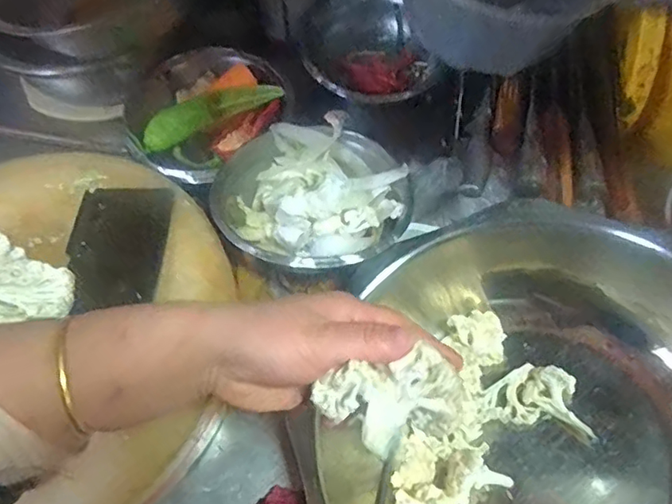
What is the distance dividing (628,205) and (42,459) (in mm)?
503

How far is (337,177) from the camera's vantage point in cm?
56.0

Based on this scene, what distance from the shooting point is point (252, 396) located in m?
0.334

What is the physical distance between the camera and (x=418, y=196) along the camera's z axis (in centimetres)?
60.3

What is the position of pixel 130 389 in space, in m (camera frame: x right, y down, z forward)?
(-0.114, 0.076, 0.306)

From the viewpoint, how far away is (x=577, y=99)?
23.74 inches

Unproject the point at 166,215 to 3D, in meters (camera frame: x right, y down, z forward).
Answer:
(-0.178, -0.038, 0.584)

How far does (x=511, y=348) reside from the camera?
1.817 feet

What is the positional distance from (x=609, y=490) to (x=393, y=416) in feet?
0.887

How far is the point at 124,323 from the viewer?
31.2 cm

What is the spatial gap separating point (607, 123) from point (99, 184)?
54.3cm

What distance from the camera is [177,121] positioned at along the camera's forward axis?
642mm

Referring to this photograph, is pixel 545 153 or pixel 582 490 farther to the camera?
pixel 545 153

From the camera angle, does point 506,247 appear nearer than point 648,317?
No

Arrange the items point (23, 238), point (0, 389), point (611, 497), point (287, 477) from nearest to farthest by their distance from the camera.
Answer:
1. point (0, 389)
2. point (611, 497)
3. point (287, 477)
4. point (23, 238)

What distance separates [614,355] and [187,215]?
17.19 inches

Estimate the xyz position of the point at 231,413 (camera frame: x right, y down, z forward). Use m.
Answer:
(-0.104, 0.160, 0.547)

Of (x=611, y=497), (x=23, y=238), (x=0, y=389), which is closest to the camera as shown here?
(x=0, y=389)

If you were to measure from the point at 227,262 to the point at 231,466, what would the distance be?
0.199 meters

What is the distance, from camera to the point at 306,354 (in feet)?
0.984

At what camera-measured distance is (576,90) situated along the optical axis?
60.8 centimetres

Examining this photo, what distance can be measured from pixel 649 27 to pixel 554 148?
138 millimetres
